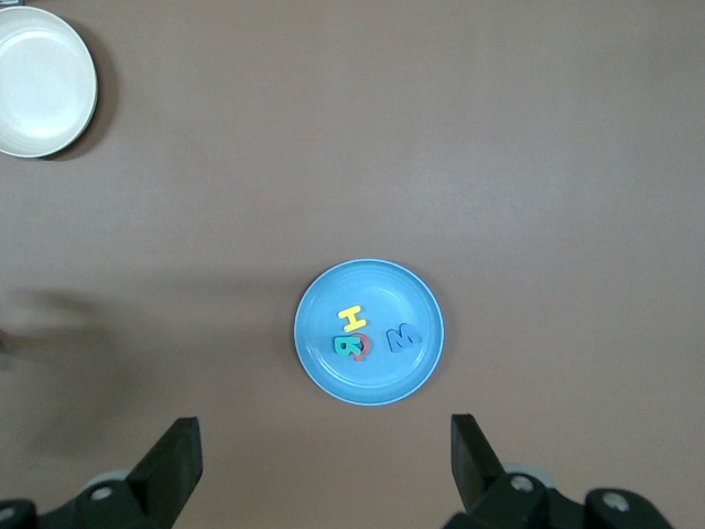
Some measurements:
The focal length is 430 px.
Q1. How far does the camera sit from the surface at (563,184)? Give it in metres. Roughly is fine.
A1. Around 0.55 metres.

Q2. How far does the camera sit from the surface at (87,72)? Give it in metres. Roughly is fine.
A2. Around 0.58 metres.

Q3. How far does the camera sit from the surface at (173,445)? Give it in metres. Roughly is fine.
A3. Around 0.13 metres.

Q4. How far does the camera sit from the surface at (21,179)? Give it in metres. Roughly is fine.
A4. Around 0.61 metres.

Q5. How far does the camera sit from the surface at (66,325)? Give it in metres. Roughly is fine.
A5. Around 0.62 metres.

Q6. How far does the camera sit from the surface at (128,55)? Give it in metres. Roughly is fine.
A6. Around 0.58 metres.

